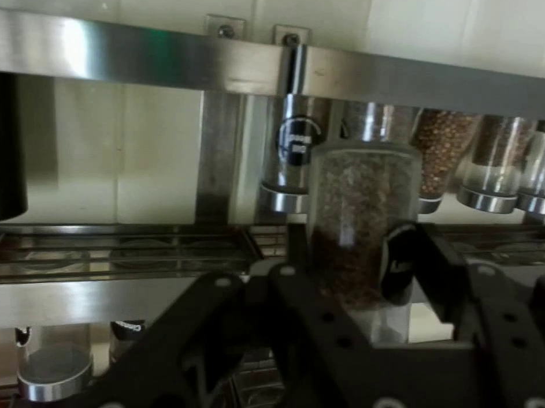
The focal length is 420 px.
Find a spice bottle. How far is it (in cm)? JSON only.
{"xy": [487, 192], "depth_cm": 33.3}
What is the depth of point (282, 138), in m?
0.26
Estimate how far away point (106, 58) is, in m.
0.18
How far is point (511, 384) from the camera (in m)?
0.07
